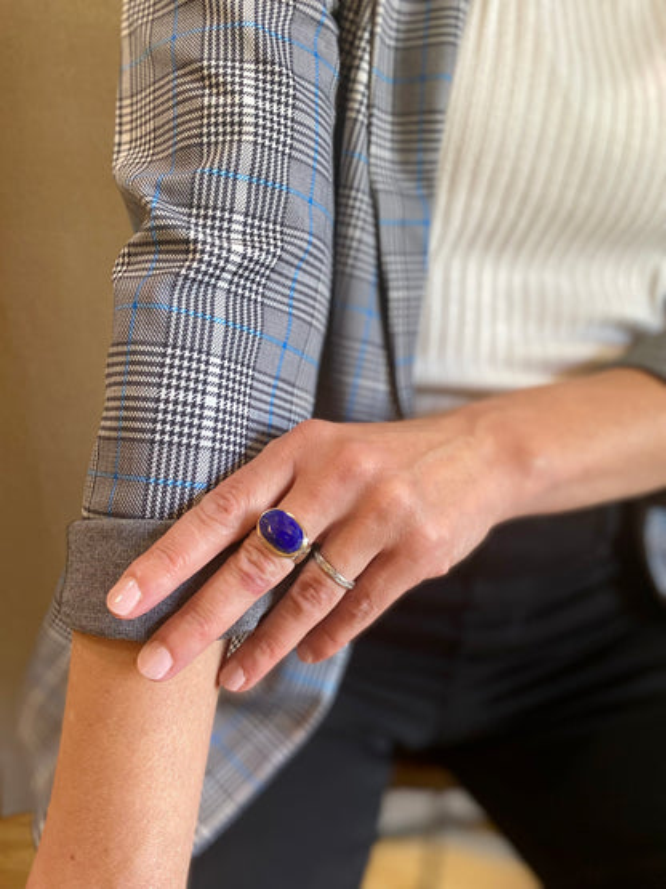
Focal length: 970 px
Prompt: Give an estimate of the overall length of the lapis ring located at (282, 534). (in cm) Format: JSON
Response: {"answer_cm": 2.5}

